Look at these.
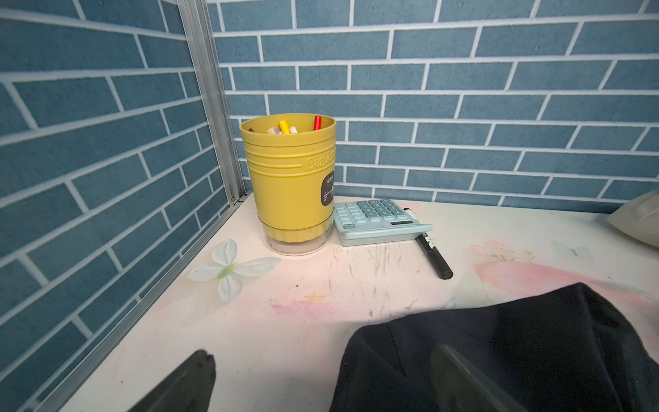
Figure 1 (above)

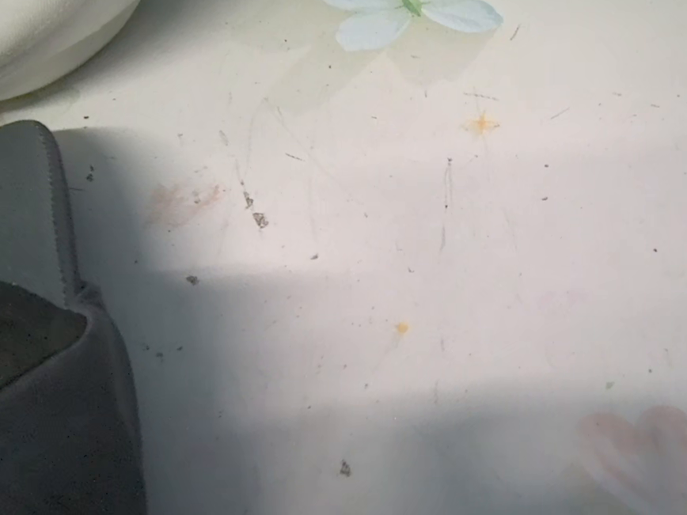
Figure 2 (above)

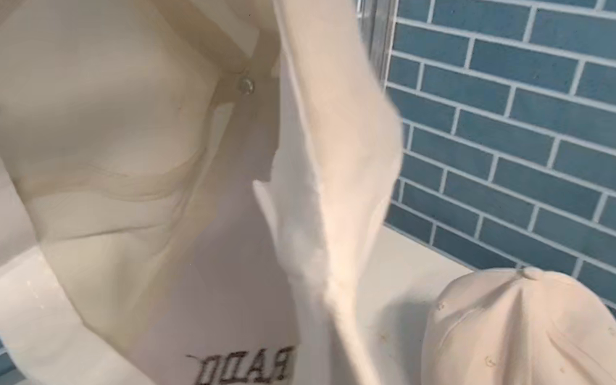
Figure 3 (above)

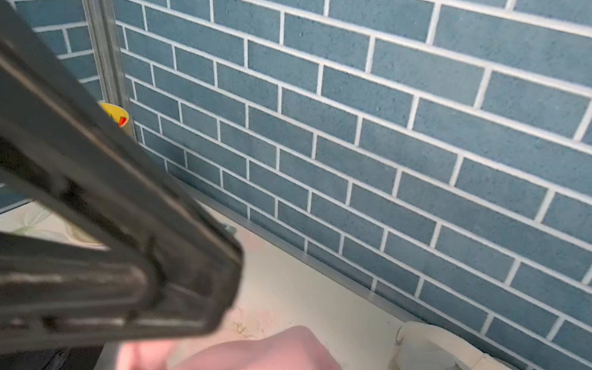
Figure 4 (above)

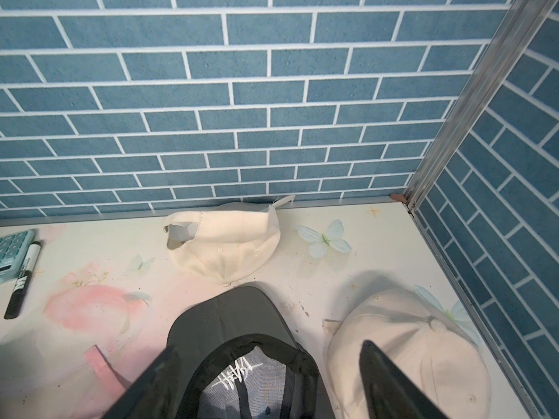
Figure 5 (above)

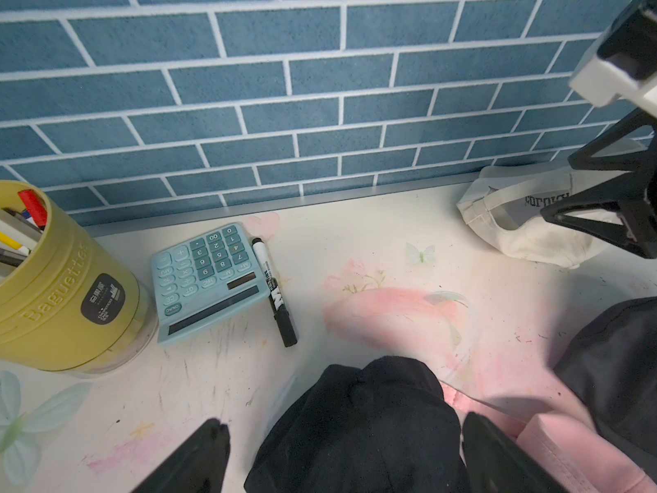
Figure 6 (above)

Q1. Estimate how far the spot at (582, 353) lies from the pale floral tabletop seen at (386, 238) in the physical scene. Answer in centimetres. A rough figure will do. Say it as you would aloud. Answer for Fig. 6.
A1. twenty-five centimetres

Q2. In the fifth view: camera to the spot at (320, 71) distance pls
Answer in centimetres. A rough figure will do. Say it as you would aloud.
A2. thirty-nine centimetres

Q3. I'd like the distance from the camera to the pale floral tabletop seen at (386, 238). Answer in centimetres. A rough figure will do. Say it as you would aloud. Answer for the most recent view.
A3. thirty-nine centimetres

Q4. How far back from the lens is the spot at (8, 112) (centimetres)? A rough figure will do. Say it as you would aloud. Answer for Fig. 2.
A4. twenty-nine centimetres

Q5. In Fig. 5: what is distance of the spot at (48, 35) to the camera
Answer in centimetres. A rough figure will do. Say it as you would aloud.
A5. thirty-one centimetres

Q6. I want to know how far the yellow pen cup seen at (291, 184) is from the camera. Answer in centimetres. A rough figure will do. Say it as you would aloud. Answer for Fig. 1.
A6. twenty-six centimetres

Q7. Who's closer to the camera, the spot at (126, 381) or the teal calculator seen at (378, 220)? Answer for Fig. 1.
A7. the spot at (126, 381)

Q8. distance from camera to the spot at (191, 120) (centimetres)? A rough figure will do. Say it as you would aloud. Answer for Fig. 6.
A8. thirty-five centimetres

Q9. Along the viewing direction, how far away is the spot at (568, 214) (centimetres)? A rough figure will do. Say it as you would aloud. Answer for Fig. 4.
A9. thirty-nine centimetres

